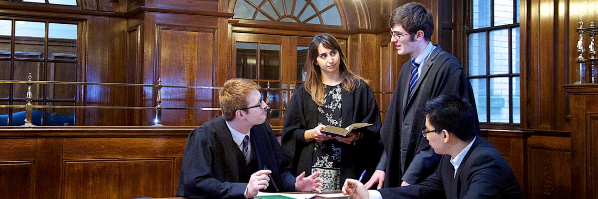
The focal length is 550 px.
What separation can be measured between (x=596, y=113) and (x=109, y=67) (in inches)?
198

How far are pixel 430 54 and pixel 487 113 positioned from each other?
397 cm

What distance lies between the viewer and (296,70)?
22.9 feet

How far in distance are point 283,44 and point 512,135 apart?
3.13 meters

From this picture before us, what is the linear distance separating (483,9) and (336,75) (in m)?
3.71

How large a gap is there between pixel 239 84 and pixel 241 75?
4.44 meters

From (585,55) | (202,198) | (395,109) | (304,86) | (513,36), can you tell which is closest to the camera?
(202,198)

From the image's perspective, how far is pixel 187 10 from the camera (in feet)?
20.0

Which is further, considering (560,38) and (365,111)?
(560,38)

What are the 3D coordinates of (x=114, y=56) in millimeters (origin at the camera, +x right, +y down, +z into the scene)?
(-2172, -507, 6473)

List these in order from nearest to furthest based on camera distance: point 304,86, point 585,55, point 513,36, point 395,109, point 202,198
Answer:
point 202,198 < point 395,109 < point 304,86 < point 585,55 < point 513,36

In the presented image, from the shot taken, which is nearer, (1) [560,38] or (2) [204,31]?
(1) [560,38]

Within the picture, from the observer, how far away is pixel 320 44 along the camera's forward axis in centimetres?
289

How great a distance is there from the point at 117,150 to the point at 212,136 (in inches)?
86.0

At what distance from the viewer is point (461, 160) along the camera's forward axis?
6.15 ft

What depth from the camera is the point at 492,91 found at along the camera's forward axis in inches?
234

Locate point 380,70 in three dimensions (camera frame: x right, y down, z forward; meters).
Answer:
(1.03, -0.36, 6.95)

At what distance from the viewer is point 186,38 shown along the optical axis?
613 cm

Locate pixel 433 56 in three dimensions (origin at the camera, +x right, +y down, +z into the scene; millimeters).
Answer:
(565, -179, 2307)

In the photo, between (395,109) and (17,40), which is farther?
(17,40)

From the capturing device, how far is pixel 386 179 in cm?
240

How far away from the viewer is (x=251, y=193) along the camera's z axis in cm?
195

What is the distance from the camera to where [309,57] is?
2953 millimetres
